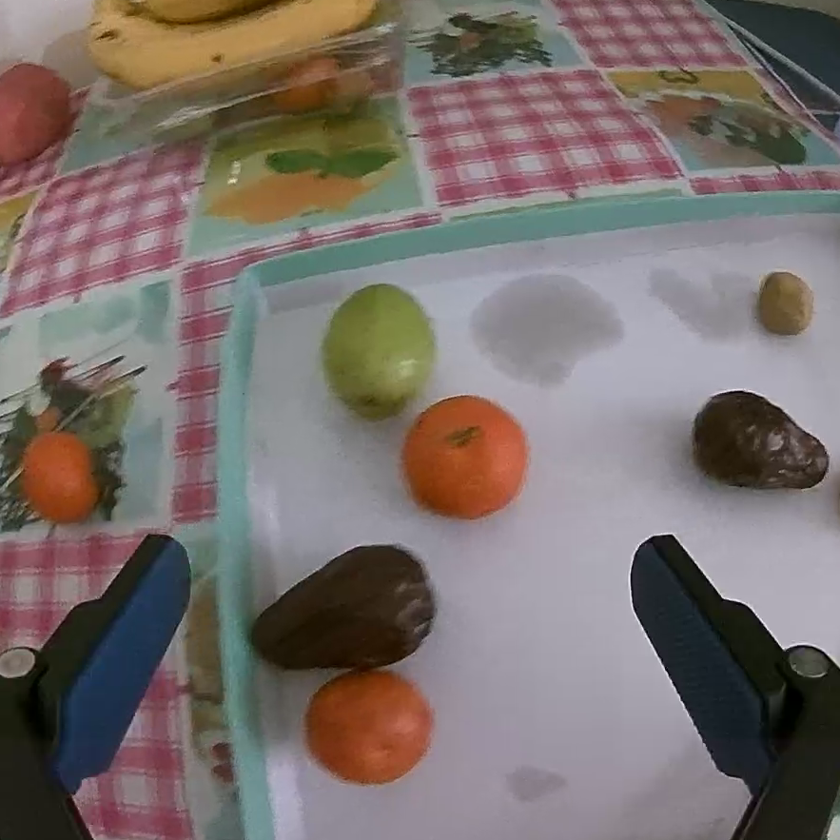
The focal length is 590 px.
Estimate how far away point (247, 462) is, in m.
0.194
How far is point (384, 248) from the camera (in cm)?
21.7
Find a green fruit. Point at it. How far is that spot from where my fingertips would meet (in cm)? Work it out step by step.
Where the fingertips would meet: at (411, 542), depth ≈ 12.9 cm
Green fruit: at (380, 339), depth ≈ 18.5 cm
Forward = object depth − fingertip depth = 18.5 − 12.9 = 5.6 cm
Right of the fingertips ≈ -0.9 cm
Down from the fingertips ≈ -5.0 cm
Distance = √(forward² + right² + down²) = √(5.6² + (-0.9)² + (-5.0)²) = 7.6 cm
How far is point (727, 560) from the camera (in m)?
0.168
